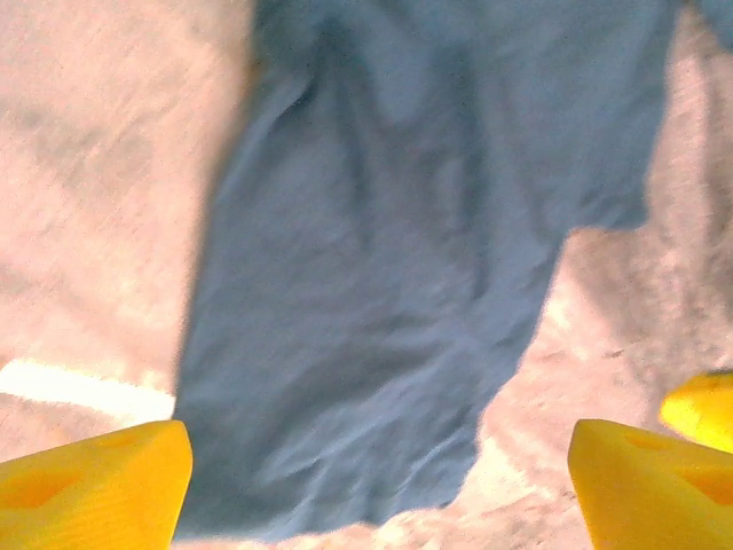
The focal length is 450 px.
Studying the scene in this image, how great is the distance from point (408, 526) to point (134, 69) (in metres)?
0.275

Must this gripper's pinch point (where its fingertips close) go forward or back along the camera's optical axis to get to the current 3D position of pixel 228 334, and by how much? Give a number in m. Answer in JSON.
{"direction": "forward", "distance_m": 0.098}

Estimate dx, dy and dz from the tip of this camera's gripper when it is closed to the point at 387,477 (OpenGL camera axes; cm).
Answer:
(0.8, -7.9, -16.1)

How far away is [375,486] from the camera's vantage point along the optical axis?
0.824 feet

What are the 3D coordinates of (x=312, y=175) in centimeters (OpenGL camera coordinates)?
(-2.6, 4.3, -19.5)

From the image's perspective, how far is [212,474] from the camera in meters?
0.200

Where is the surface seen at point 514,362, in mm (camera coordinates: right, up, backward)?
(90, -55, -283)

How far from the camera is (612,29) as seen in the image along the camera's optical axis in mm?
268

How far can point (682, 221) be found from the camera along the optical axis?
354 millimetres

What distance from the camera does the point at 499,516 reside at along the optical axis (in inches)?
12.46

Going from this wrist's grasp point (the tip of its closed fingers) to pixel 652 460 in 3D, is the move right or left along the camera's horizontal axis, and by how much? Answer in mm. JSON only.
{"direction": "right", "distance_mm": 44}

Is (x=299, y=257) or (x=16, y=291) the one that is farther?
(x=299, y=257)

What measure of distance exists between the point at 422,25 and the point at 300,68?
6.5 cm

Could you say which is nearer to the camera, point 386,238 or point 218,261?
point 218,261

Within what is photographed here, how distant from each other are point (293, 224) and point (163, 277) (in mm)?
57

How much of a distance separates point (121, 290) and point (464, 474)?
23.0 centimetres

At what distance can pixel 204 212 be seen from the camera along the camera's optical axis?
0.580ft

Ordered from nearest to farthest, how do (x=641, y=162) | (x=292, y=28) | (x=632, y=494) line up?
(x=632, y=494) → (x=292, y=28) → (x=641, y=162)

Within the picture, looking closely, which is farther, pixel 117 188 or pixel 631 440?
pixel 117 188

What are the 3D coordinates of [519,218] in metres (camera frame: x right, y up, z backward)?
(0.084, 0.033, -0.257)

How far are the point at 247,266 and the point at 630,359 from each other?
1.047ft

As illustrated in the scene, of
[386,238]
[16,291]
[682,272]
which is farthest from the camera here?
[682,272]

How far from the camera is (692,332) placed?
403mm

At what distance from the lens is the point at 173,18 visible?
15.7 centimetres

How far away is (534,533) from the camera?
344 millimetres

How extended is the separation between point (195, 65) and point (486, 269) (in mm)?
174

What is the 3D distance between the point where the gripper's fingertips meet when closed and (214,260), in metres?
0.118
